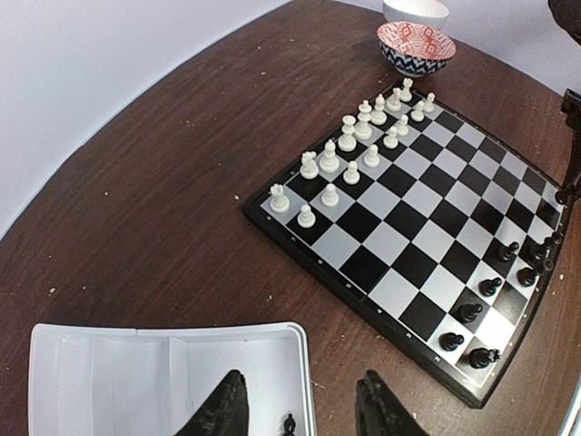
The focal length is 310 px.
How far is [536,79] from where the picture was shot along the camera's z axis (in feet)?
1.364

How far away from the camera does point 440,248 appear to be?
0.837ft

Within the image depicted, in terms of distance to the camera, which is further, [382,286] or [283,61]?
[283,61]

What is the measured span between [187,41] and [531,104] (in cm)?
60.7

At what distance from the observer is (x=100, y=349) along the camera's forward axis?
22.3 cm

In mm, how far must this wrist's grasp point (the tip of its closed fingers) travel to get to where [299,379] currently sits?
149

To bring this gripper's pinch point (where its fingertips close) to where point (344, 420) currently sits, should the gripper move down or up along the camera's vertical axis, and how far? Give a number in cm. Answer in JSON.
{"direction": "down", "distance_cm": 10.1}

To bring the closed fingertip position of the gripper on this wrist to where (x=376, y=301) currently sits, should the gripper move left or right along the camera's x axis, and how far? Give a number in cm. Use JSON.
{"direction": "right", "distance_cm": 6.2}

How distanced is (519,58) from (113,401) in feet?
2.601

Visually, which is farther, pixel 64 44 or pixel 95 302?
pixel 64 44

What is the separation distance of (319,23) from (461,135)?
37.0 centimetres

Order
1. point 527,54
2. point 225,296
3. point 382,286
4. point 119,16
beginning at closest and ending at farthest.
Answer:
point 382,286
point 225,296
point 119,16
point 527,54

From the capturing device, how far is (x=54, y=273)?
28.5 cm

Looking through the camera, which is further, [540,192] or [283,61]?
[283,61]

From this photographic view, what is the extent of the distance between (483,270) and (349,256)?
4.95 inches

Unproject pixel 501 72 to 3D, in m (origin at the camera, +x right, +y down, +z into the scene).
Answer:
(0.360, -0.273, 0.412)

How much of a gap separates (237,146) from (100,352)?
0.267 m

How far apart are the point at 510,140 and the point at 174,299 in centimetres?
44.8

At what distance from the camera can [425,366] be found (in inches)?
8.52

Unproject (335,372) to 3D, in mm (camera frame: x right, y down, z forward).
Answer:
(30, 119, 229)

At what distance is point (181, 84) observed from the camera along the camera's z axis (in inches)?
16.77

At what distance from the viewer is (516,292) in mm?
228

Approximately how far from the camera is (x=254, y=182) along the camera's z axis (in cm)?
32.2

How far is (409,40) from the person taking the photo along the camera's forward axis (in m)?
0.406

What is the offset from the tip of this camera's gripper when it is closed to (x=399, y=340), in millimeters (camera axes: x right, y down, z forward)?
(80, 37, 131)

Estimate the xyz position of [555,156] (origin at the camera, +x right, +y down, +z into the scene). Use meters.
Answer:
(0.363, -0.099, 0.320)

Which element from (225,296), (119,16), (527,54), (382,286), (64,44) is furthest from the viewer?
(527,54)
